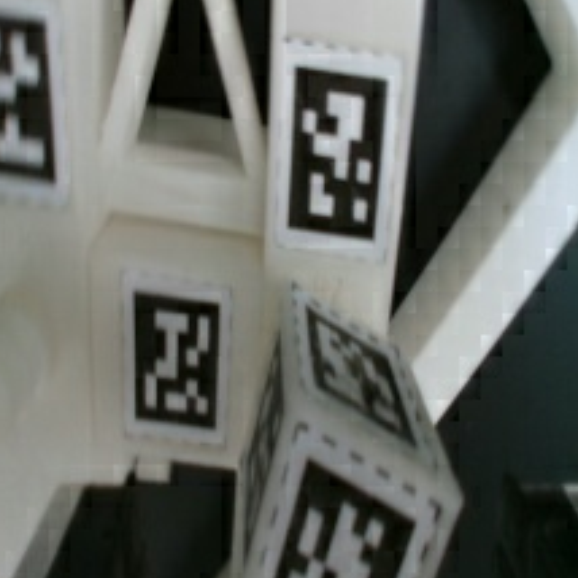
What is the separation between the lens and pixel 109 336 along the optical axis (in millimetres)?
106

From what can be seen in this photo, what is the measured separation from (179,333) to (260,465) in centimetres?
3.5

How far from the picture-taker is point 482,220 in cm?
18.6

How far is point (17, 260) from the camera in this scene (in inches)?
4.05

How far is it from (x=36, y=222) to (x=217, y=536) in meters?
0.165

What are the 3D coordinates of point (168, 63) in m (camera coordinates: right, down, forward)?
(-0.052, -0.054, 0.183)

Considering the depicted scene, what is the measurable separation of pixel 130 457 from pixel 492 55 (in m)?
0.169

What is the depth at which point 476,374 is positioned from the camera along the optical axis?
219mm

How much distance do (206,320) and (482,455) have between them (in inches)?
7.14

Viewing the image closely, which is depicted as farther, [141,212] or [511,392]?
[511,392]

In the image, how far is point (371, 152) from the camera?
0.315ft

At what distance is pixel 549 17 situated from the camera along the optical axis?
16.7 cm

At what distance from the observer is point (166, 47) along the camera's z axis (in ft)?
0.597

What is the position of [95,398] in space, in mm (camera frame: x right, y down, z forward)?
(-49, 16, 109)

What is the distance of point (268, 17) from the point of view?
7.09 inches

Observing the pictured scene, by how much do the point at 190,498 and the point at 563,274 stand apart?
0.201 metres

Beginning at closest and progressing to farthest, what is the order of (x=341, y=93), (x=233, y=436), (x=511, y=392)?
(x=341, y=93)
(x=233, y=436)
(x=511, y=392)

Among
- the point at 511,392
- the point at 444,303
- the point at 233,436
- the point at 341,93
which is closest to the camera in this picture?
the point at 341,93

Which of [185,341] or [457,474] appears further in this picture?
[457,474]

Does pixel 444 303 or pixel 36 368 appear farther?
pixel 444 303

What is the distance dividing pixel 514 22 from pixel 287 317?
15.0cm

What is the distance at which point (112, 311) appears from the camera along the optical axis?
0.105 meters

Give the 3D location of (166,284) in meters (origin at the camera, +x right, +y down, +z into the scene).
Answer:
(-0.030, -0.001, 0.103)
